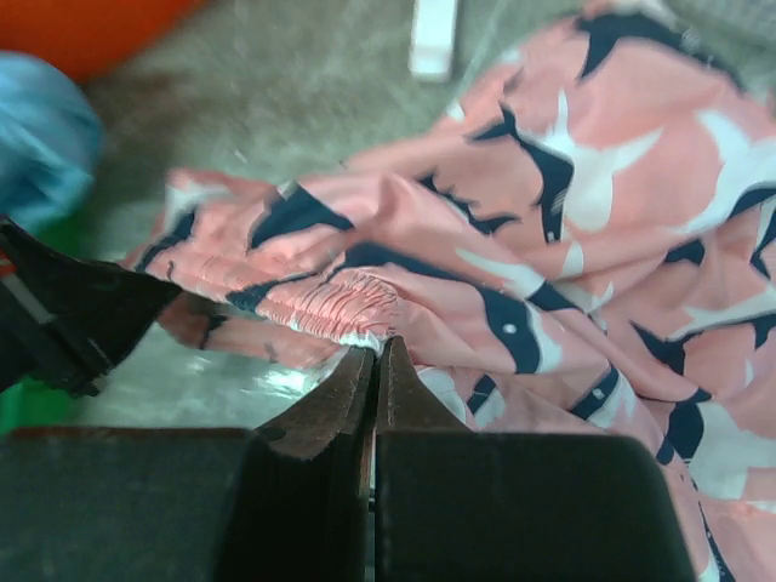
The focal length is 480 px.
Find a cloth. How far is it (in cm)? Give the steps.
Position in the image: (50, 126)
Opposite edges: (51, 67), (51, 223)
Size in the image = 223 - 67 = 156 px
Real size: about 10.5 cm
Depth = focal length * real size / size in the image = 480 * 10.5 / 156 = 32.3 cm
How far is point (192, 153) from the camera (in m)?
0.390
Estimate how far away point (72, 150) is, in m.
0.310
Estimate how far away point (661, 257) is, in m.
0.275
